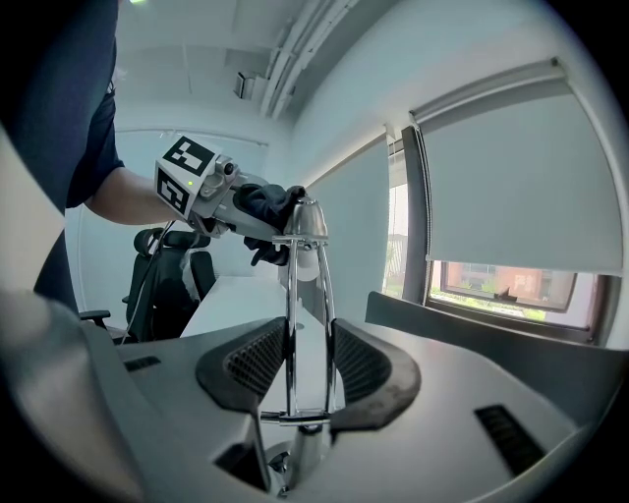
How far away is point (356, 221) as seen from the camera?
2.530 ft

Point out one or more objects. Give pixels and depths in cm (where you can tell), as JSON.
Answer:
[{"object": "chair", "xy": [162, 276]}, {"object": "cloth", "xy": [266, 211], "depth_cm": 19.1}]

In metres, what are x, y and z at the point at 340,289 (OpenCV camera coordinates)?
(0.151, 0.229, 0.834)

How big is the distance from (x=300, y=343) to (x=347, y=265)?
460mm

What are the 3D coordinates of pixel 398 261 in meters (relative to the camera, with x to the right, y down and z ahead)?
(0.390, 0.057, 0.635)

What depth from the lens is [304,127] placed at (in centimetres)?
131.7

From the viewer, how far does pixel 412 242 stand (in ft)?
1.90

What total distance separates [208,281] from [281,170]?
150.0cm

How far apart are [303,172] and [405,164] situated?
0.81 metres

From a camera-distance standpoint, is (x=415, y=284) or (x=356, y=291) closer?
(x=415, y=284)

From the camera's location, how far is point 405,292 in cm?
58.8

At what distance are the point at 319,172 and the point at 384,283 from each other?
3.248 feet

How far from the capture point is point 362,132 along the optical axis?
26.22 inches

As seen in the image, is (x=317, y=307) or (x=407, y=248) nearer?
(x=407, y=248)

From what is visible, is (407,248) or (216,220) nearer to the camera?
(216,220)

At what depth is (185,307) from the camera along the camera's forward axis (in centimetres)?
96.0

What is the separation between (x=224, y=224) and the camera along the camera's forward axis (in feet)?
0.64

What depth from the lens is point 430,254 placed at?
1.644 ft
